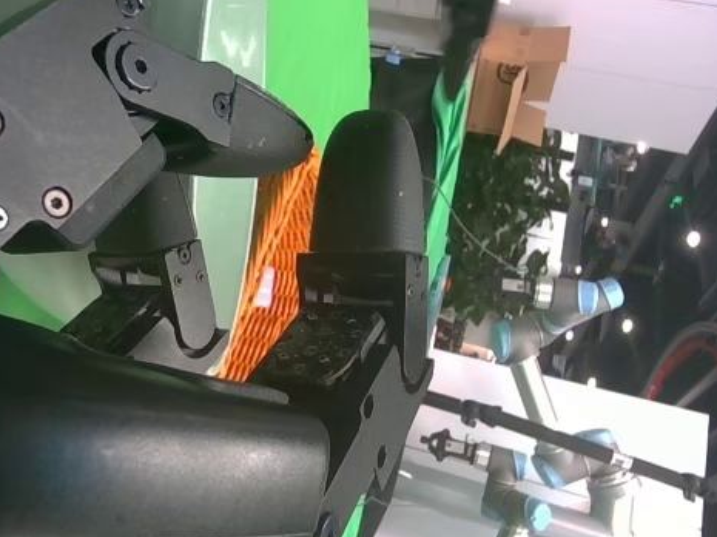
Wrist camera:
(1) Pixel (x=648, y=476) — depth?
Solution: About 0.95 m.
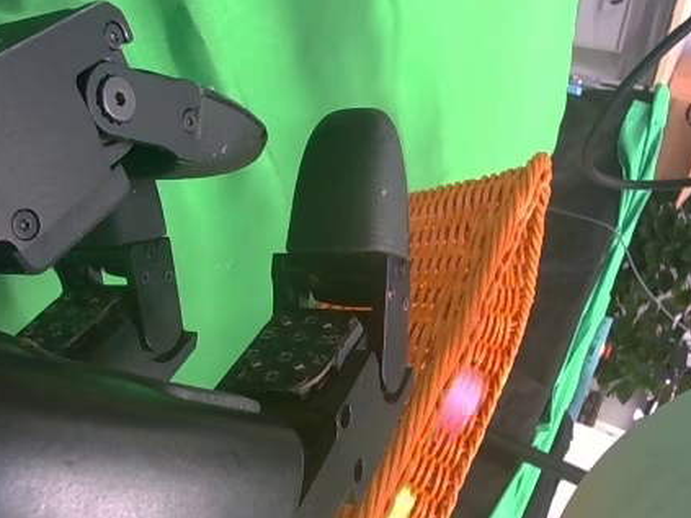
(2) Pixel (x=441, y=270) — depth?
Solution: About 0.33 m.
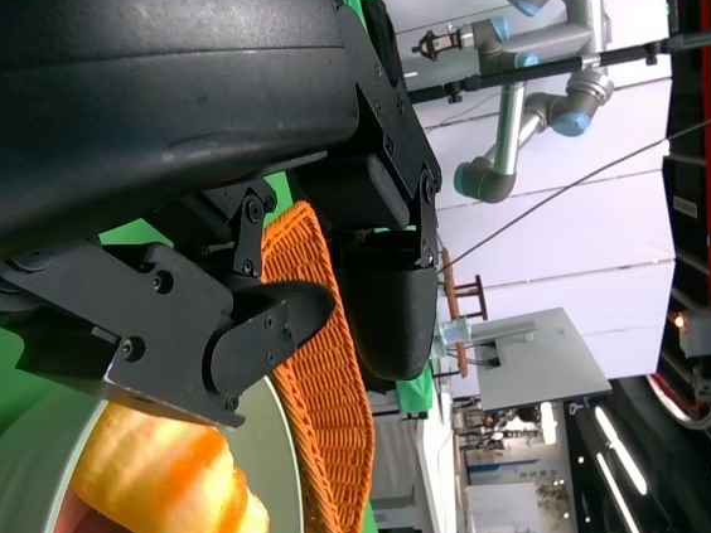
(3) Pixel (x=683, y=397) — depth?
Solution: About 5.13 m.
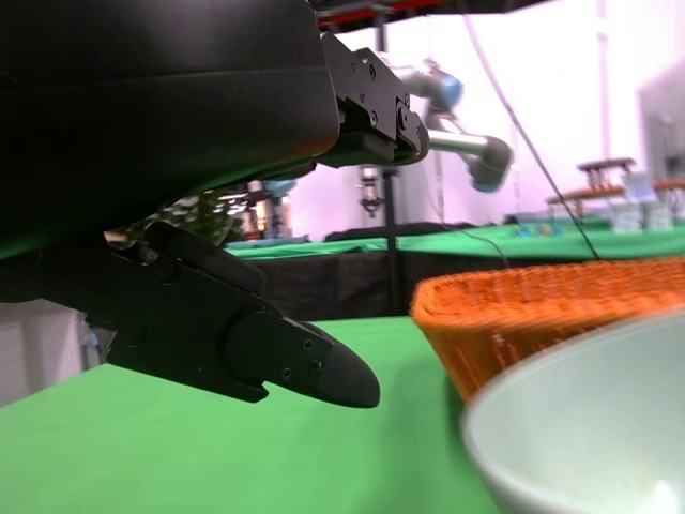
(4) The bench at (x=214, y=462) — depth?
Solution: About 0.28 m.
